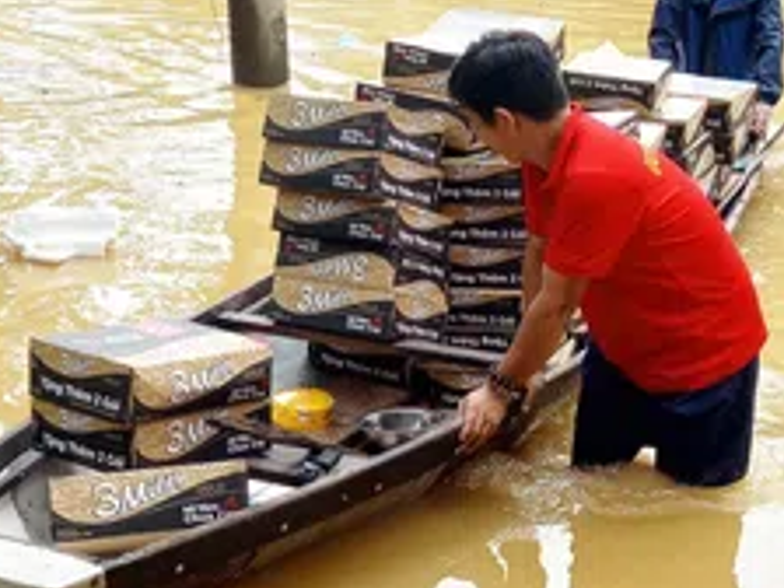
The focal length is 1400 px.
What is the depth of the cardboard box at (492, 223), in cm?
461.3
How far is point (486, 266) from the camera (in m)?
4.59
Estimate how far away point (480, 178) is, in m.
4.61
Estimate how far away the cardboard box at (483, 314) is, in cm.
458.2
